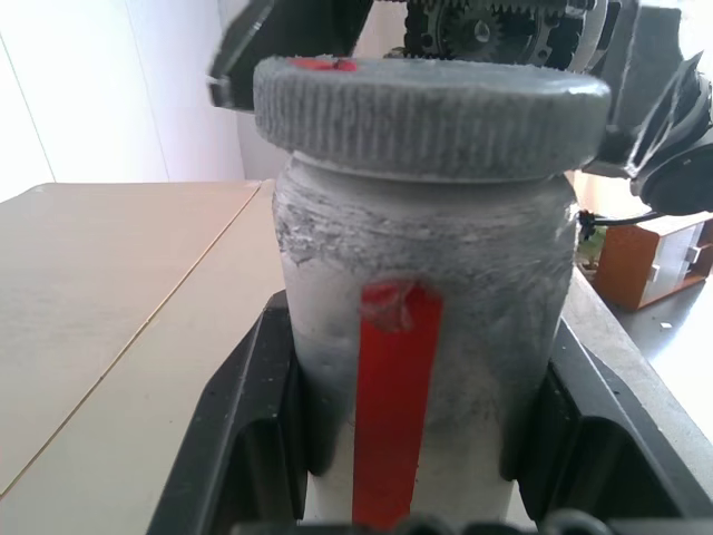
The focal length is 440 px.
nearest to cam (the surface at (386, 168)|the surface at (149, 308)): The surface at (386, 168).
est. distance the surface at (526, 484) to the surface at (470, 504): 0.01 metres.
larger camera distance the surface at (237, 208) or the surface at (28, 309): The surface at (237, 208).
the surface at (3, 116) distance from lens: 0.74 metres.
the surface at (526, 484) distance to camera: 0.07 metres.
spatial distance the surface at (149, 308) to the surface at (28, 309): 0.12 metres.
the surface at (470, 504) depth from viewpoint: 0.07 metres.
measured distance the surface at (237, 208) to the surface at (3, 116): 0.48 metres.
